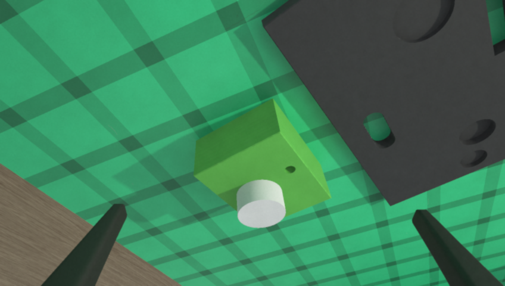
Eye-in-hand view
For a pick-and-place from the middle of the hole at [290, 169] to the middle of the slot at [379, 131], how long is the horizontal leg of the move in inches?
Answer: 2.6
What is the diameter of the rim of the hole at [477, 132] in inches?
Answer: 1.0
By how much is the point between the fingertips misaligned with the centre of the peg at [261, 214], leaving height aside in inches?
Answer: 2.9
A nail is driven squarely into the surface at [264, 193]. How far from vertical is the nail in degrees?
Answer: 90
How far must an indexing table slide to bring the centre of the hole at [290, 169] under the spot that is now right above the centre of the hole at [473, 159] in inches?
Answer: 6.1
